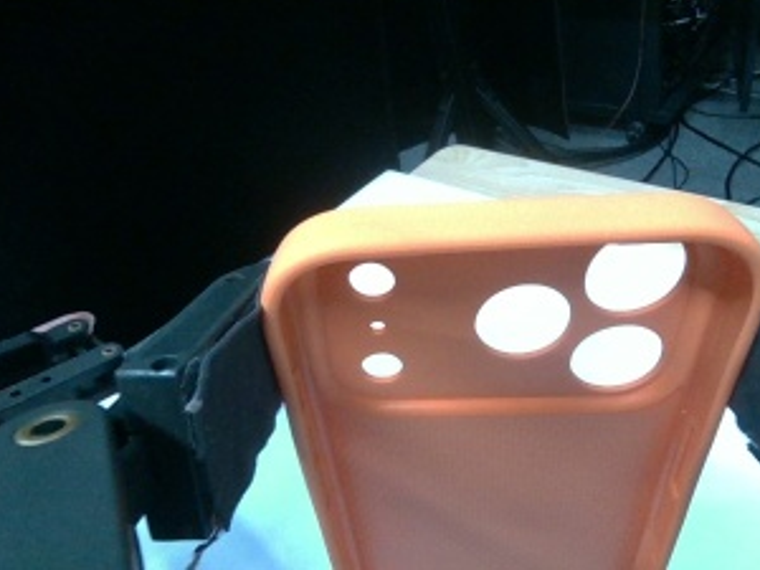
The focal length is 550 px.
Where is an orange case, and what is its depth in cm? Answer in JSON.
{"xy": [487, 462], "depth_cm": 10.0}
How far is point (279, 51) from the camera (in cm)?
112.1
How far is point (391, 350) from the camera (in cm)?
9.0
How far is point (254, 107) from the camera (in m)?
1.10
